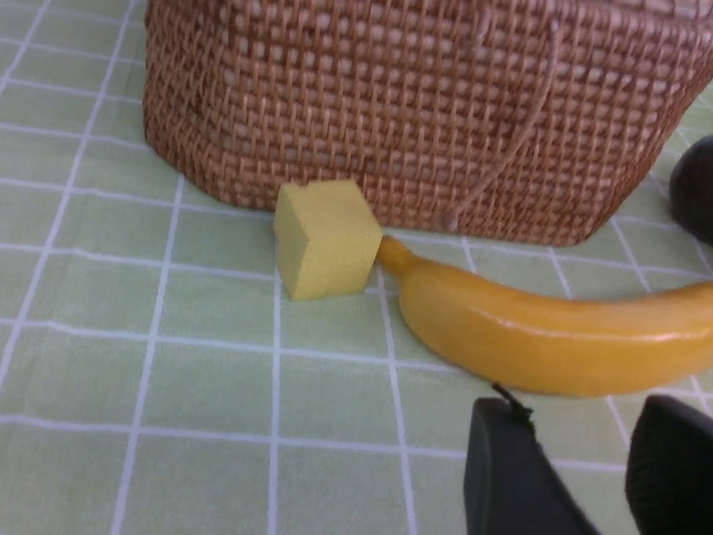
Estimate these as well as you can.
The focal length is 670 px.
- Pick the farther one: the spot at pixel (157, 480) or the spot at pixel (289, 202).
- The spot at pixel (289, 202)
- What's the camera-distance offset of the banana at pixel (572, 338) beyond the spot at pixel (9, 380)? Answer in centimeters.
- 3.8 cm
- So how far away from us is the spot at pixel (638, 31) in this picture? Answer in centimeters.
- 27.3 cm
- What is the distance between the yellow cube at pixel (327, 238) and the banana at pixel (572, 338), measured point to point? Answer in centimeters.
- 10.0 cm
- Which lies at a shorter distance from the camera: the spot at pixel (326, 56) or the spot at pixel (383, 277)?
- The spot at pixel (326, 56)
- Depth of the yellow cube at pixel (327, 238) from the viewer? Answer in centimeters.
- 26.1 cm
- the spot at pixel (171, 503) further than 27 cm from cam
- No
